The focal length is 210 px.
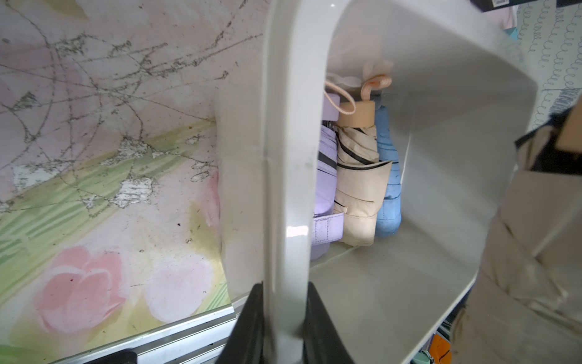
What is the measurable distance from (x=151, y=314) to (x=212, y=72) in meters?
0.21

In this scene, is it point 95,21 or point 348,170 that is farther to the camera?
point 348,170

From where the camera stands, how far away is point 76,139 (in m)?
0.13

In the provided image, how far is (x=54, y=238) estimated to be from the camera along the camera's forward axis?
0.14m

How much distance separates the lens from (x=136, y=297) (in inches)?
7.04

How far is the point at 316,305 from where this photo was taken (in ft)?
0.26

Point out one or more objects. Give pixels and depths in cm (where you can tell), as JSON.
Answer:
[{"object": "storage box", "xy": [282, 141]}, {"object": "packed umbrellas", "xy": [325, 189], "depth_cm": 21.5}]

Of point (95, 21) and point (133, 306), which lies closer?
point (95, 21)

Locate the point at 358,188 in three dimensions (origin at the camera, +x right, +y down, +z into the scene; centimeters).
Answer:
(7.2, 0.6, 22.6)

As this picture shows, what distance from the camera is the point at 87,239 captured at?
0.487 ft

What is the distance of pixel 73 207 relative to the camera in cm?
13.9

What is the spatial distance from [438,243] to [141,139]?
353 mm

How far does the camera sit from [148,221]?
0.17m

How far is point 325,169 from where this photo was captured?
212 mm

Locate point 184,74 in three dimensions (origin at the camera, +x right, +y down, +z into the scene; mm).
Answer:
(-82, -78, 157)

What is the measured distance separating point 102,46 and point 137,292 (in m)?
0.18

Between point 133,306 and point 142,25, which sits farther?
point 133,306

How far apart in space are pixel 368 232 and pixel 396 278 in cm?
5.3
